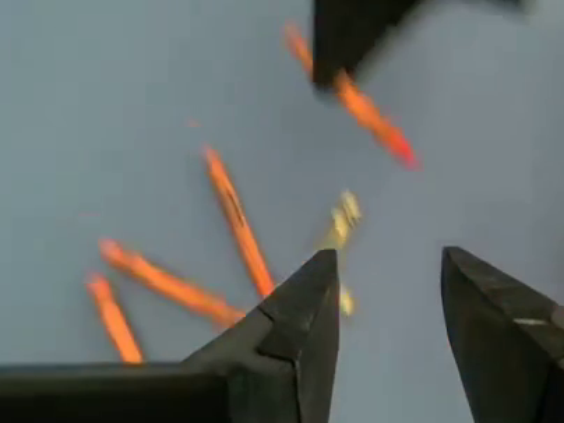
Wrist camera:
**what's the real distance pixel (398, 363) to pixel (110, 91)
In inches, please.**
~8.5 in

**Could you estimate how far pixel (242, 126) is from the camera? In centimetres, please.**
~26.9 cm

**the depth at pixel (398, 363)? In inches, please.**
~9.3 in

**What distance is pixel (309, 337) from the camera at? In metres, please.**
~0.068 m

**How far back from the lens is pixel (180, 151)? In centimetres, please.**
~25.9 cm

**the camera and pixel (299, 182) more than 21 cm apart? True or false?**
true

